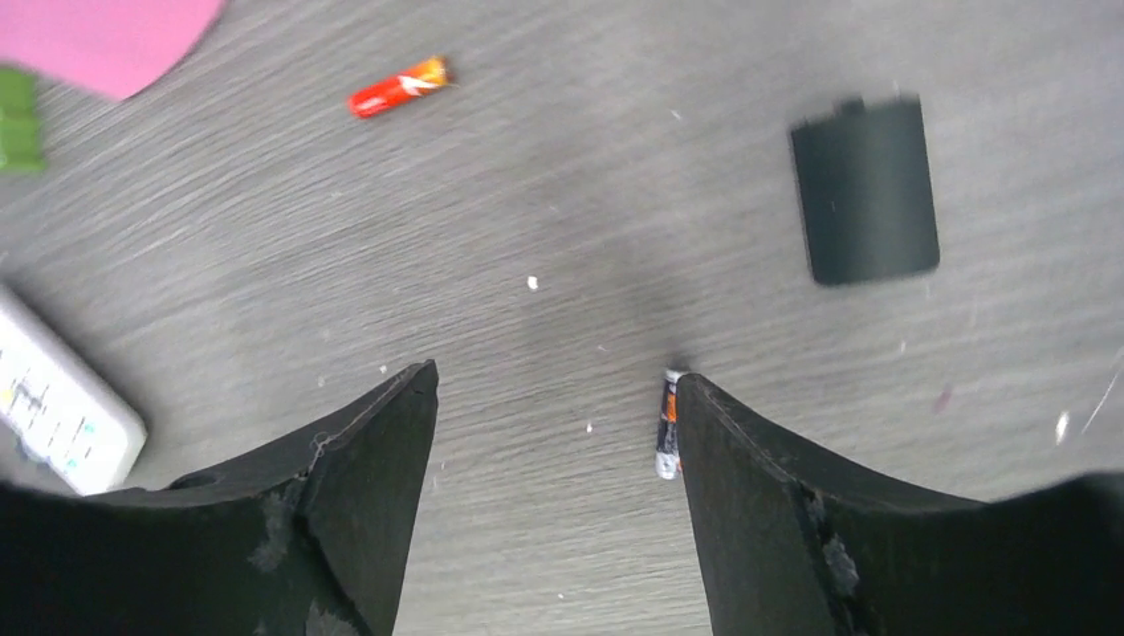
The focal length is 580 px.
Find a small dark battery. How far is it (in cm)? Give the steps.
Pixel: (860, 155)
Edge pixels: (853, 101), (877, 279)
Apparent size = √((877 - 853)² + (279 - 101)²) = 180 px
Physical size ≈ 5.9 cm
Depth = focal length · physical size / apparent size = 580 · 5.9 / 180 = 19.0 cm
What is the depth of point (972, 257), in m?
0.186
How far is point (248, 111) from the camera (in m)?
0.252
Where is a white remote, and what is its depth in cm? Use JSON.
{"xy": [68, 416], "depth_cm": 28.2}
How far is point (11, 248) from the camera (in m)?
0.305
